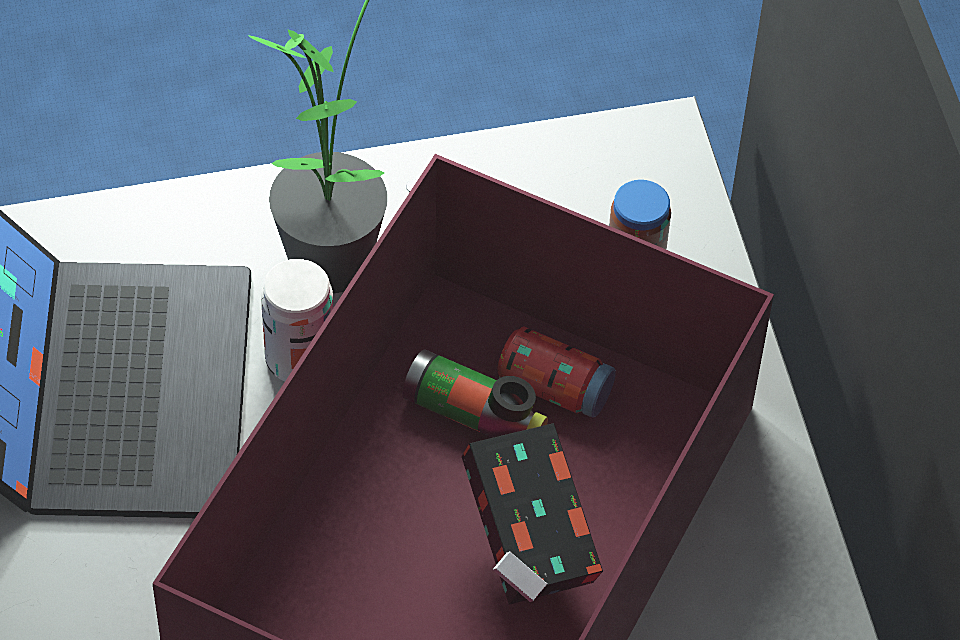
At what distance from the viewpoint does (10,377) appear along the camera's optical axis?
3.097 meters

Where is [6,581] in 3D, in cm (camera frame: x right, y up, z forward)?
(-50.2, -27.7, 302.5)

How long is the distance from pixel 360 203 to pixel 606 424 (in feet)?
1.205

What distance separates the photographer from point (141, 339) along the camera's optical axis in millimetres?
3190

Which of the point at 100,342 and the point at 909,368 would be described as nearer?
the point at 909,368

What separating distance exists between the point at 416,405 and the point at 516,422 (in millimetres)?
126

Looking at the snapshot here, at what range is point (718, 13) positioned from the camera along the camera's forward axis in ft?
14.269

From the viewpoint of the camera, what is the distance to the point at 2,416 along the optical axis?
10.049 feet

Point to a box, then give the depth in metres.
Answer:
[532,508], 2.958 metres

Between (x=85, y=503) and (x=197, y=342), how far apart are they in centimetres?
23.7

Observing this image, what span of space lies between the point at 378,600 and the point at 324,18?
1.512 m

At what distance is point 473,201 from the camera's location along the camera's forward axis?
311.4cm

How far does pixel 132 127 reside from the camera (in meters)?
4.196

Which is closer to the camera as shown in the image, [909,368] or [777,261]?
[909,368]

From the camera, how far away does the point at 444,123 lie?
421.4 centimetres

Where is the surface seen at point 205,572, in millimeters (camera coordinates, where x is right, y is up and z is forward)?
(-280, -257, 2907)

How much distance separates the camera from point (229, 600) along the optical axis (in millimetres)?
3016

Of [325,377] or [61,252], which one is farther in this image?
[61,252]
